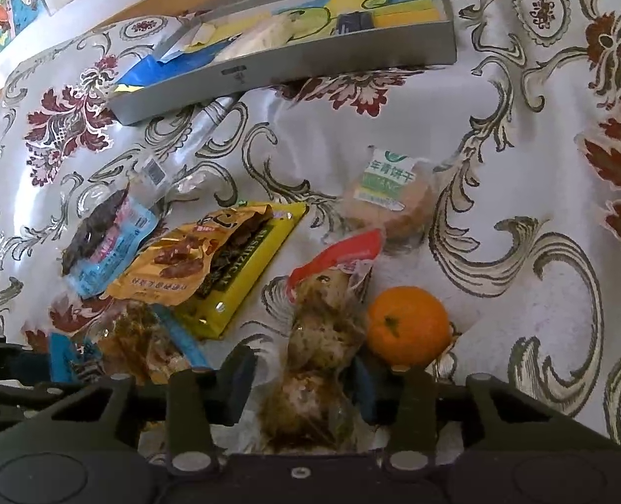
I'd like to know the distance between the red header at (338, 260) and the spot at pixel (153, 188).
1) 0.165 m
2) 0.083 m
3) 0.042 m
1) 0.165 m
Give me the range from the camera to the small orange mandarin at (409, 326).
1) 0.266 m
2) 0.134 m
3) 0.068 m
2) 0.134 m
How far away does the spot at pixel (153, 188) sit from the point where this was shot?
1) 0.368 m
2) 0.260 m
2) 0.260 m
closest to cam between the floral cloth at (520, 132) and the red header at (338, 260)?
1) the red header
2) the floral cloth
1) the red header
Please determine whether the spot at pixel (319, 317) is closer to the camera than the spot at pixel (250, 270).
1) Yes
2) No
1) Yes
closer one? the spot at pixel (618, 283) / the spot at pixel (511, 163)
1) the spot at pixel (511, 163)
2) the spot at pixel (618, 283)
2) the spot at pixel (618, 283)
What is the true 3D distance from the small orange mandarin at (409, 326) to the floral cloth at (520, 132)?
1) 0.159 m
2) 0.284 m
3) 0.089 m
4) 0.507 m
1) 0.159 m
